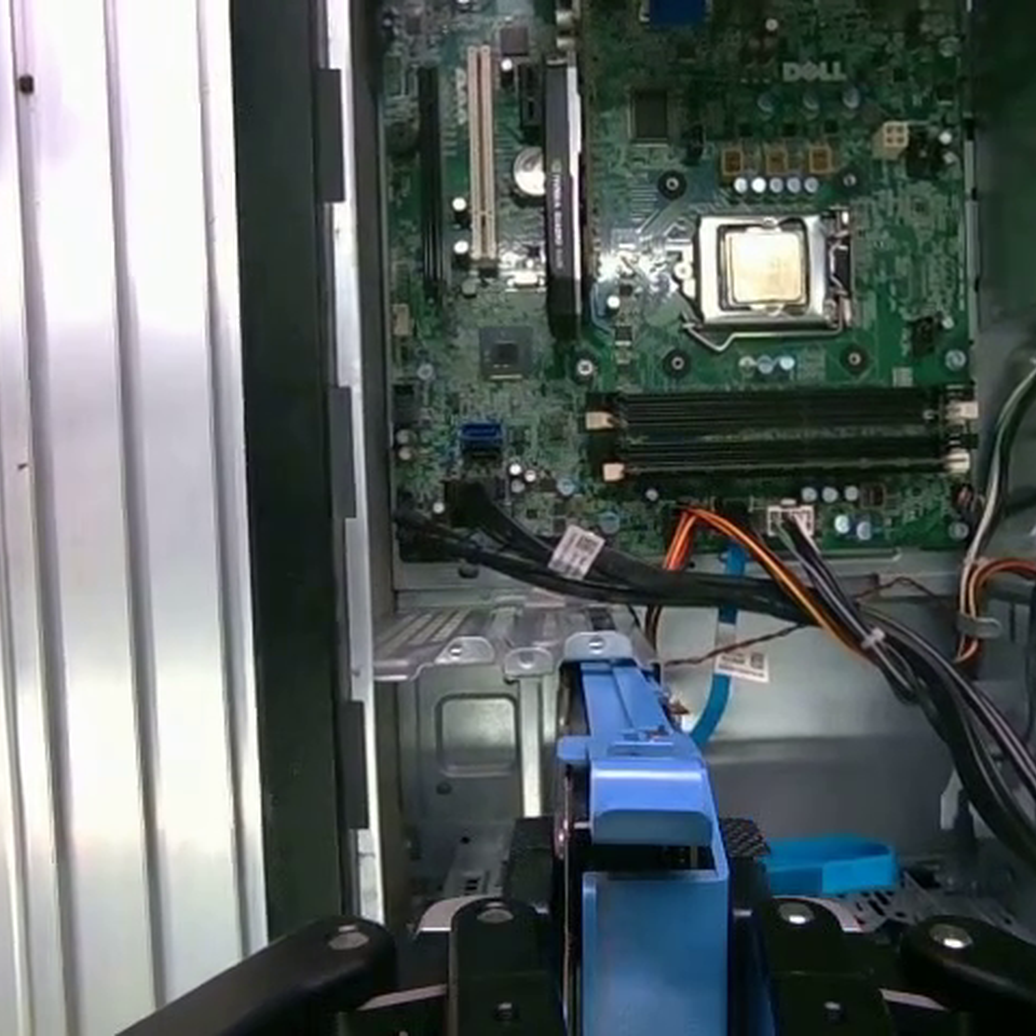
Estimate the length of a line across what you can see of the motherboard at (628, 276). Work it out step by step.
Real size ≈ 24.3 cm
Edges: (391, 276), (965, 276)
Size in pixels = 965 − 391 = 574 px
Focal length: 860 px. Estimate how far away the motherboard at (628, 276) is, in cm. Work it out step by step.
Depth = focal length × real size / size in pixels = 860 × 24.3 / 574 = 36.4 cm
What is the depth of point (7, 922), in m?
0.377
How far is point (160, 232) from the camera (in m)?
0.373
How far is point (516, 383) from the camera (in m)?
0.357
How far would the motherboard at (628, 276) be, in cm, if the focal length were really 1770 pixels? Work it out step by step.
Depth = focal length × real size / size in pixels = 1770 × 24.3 / 574 = 74.9 cm
